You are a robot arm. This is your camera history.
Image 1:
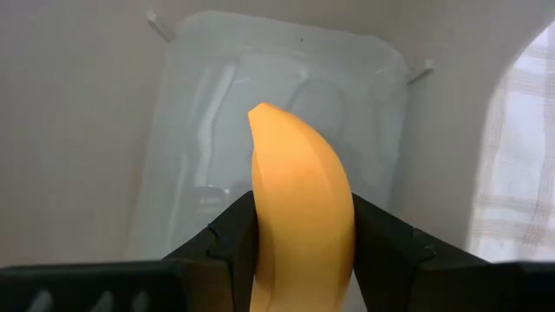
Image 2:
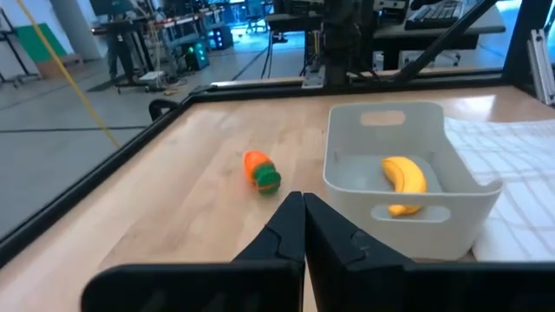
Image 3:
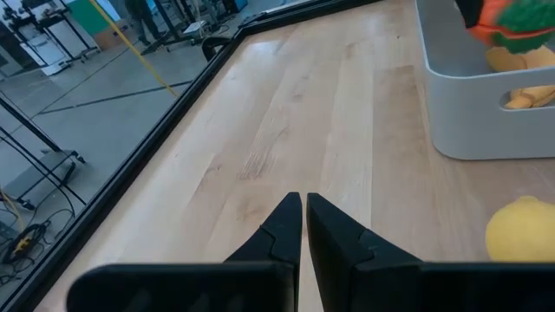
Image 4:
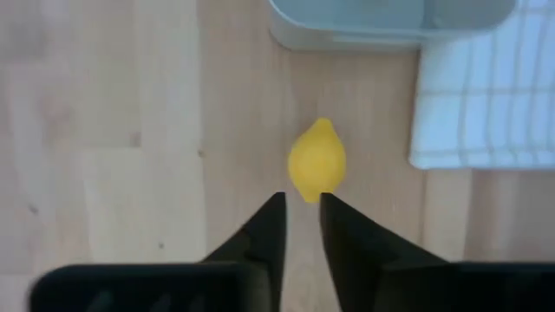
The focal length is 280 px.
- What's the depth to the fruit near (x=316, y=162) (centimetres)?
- About 19.7 cm.
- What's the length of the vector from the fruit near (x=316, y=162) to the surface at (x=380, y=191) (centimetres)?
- Somewhere around 8.0 cm.
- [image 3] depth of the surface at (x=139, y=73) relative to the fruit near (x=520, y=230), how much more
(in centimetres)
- It's 344.1 cm farther away.
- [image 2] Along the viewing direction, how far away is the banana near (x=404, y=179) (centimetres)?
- 30.8 cm or so.
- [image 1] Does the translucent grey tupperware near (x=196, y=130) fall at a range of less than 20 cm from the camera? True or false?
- True
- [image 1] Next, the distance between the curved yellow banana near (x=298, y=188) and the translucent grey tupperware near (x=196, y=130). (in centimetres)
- About 7.3 cm apart.
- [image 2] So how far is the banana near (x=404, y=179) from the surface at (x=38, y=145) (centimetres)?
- Best guess: 333.3 cm.
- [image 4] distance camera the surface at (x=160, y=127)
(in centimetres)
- About 21.6 cm.
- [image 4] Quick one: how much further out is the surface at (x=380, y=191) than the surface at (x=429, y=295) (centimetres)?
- Roughly 19.9 cm farther from the camera.
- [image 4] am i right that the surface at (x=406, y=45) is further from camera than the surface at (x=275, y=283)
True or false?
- True
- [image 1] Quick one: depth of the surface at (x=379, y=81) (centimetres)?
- About 13.4 cm.
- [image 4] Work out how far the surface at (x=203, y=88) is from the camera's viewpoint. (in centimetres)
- 21.5 cm from the camera.
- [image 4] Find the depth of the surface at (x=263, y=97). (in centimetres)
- 22.0 cm from the camera.
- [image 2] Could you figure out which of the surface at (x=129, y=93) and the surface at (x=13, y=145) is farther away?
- Looks like the surface at (x=129, y=93).
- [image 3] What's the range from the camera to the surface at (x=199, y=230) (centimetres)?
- That's 26.9 cm.
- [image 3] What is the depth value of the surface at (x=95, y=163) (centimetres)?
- Estimated at 218.9 cm.
